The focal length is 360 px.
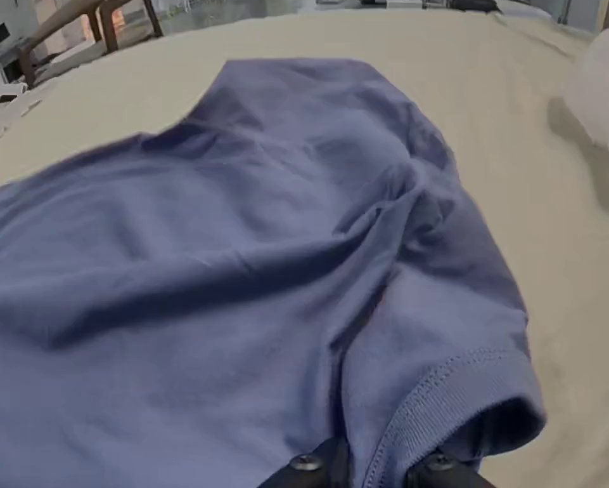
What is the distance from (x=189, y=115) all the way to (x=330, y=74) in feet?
0.435

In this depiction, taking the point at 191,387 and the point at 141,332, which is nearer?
the point at 191,387

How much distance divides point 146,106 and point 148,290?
33.9 cm

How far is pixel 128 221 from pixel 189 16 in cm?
575.4

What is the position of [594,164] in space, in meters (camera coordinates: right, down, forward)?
(0.235, -0.076, 0.229)

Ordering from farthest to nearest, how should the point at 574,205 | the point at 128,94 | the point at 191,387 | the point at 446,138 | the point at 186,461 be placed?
the point at 128,94 > the point at 446,138 > the point at 574,205 > the point at 191,387 > the point at 186,461

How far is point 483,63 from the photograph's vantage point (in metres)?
0.396

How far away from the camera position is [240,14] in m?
3.898

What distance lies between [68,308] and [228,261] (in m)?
0.098

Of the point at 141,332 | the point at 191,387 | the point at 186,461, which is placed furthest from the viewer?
the point at 141,332

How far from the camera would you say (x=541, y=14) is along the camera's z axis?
5.564ft

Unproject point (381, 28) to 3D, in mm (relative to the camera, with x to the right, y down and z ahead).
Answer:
(114, -382, 556)

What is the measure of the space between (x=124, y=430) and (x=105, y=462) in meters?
0.018

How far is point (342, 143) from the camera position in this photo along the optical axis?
0.817 feet

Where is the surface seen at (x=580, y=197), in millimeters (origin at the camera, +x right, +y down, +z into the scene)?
(193, -39, 203)

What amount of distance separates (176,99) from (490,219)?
0.384m

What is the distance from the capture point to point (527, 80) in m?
0.354

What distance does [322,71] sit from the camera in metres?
0.320

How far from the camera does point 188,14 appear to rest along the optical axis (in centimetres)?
470.2

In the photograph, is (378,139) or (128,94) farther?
(128,94)

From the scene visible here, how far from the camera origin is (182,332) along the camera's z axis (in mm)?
169

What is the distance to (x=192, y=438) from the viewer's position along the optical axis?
135mm

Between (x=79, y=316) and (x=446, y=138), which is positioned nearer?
(x=79, y=316)
